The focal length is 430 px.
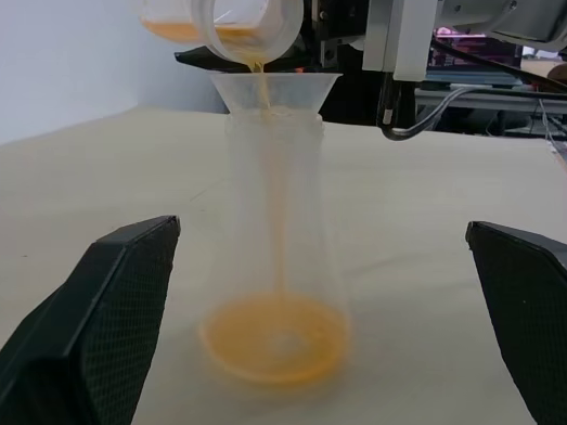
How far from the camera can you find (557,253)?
72mm

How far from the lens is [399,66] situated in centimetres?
19.0

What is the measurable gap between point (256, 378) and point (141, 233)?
17.4 cm

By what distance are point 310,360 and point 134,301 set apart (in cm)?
19.0

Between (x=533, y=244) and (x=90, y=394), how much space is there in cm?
7.7

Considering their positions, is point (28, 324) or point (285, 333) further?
point (285, 333)

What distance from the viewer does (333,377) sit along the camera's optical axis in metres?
0.234

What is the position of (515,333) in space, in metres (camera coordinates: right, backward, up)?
(0.044, -0.080, -0.023)

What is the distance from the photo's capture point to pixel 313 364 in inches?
9.57

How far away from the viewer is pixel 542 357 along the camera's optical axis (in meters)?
0.072

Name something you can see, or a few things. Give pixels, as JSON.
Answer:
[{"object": "bottle", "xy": [274, 271]}, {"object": "funnel", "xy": [274, 89]}]

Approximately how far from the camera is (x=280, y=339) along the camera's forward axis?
0.260 m

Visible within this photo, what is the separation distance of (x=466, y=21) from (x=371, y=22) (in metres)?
0.096

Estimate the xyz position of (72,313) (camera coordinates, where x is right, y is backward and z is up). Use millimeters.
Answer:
(-30, -61, -14)

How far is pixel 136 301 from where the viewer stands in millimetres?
74

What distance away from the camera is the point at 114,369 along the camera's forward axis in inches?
2.64
